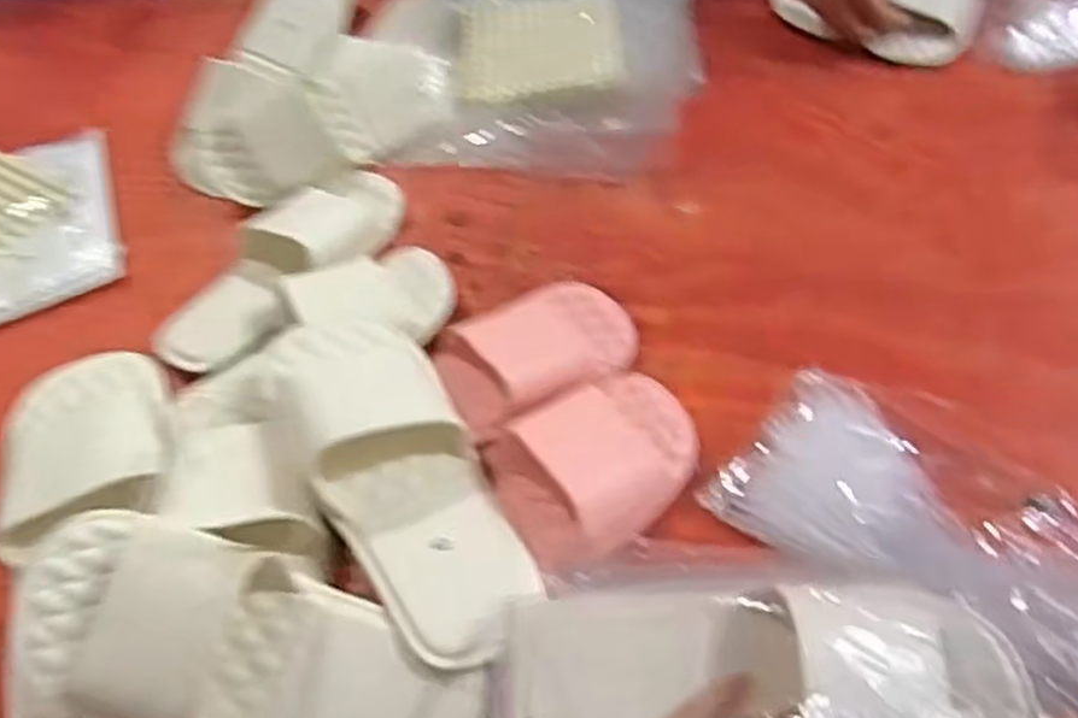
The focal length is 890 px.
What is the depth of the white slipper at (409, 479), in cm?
59.6
